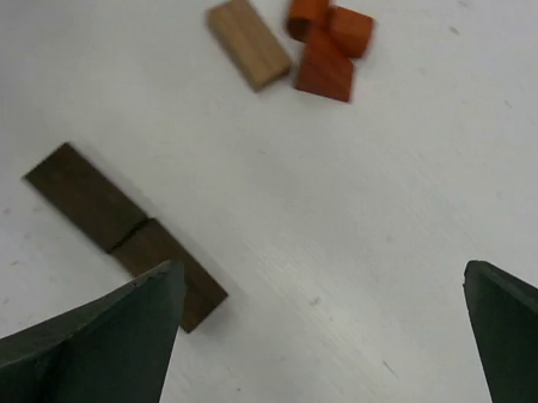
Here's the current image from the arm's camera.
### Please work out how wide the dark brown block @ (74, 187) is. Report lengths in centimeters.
Around 2.7 cm, I'd say.

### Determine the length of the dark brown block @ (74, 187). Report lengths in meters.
Maybe 0.056 m.

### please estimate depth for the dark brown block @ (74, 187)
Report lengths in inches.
About 9.3 in from the camera.

